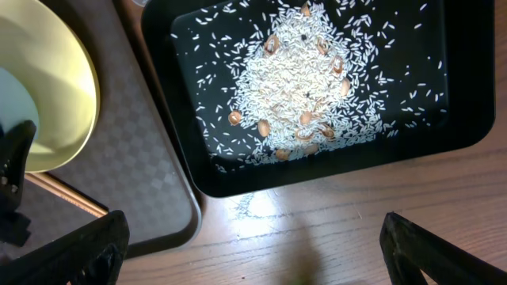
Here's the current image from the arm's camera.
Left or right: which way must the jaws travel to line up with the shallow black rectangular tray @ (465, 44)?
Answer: Easy: right.
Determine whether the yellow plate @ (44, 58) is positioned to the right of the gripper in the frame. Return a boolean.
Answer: false
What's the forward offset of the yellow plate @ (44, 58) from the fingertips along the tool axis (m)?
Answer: The yellow plate @ (44, 58) is 0.200 meters ahead.
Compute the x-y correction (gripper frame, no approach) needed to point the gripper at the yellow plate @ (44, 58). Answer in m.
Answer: Shift 0.214 meters left and 0.040 meters up.
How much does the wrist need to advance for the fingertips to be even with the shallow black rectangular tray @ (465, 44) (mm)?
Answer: I'd say 164 millimeters.
